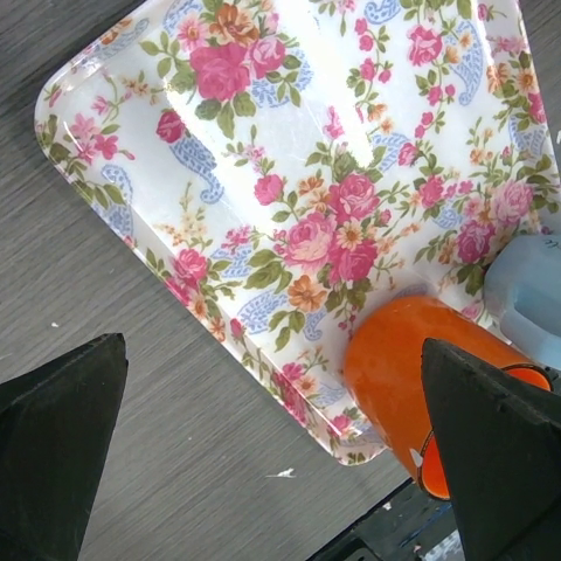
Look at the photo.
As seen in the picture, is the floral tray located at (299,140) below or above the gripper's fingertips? above
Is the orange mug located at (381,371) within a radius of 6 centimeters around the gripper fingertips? no
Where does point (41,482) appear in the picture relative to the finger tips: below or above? below
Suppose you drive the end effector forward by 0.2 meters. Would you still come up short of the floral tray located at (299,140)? no
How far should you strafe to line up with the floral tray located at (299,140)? 1.2 centimeters right
